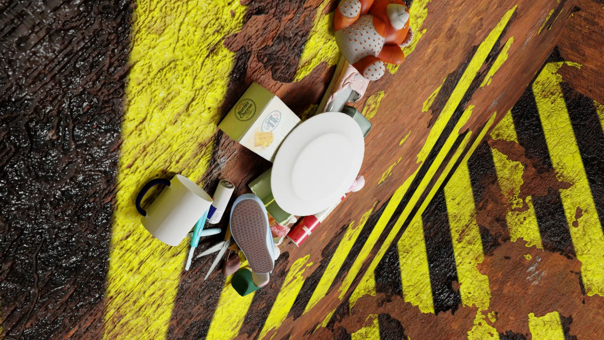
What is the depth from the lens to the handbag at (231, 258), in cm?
109.1
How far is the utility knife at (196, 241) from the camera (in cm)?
88.6
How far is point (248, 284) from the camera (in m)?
1.214
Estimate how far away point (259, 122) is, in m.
0.802
